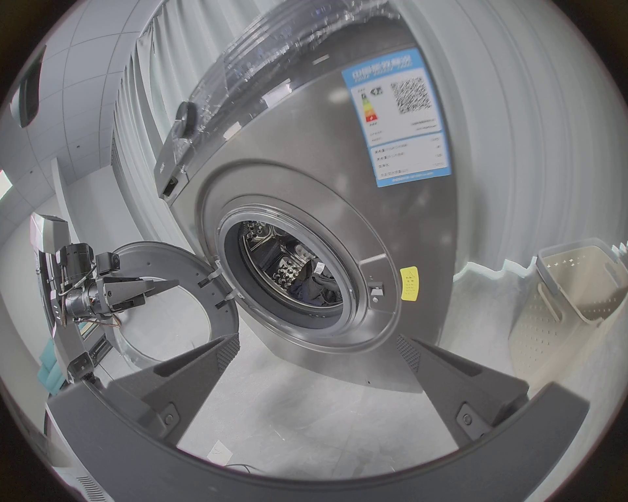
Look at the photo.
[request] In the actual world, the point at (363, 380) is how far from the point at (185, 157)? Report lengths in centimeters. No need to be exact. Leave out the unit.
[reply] 71
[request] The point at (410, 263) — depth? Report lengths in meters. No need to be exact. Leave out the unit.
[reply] 0.18
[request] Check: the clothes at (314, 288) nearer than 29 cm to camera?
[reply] no
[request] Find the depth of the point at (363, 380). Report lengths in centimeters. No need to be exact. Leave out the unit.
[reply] 43
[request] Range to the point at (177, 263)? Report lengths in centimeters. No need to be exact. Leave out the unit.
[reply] 35
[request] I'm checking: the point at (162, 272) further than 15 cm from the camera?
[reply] yes
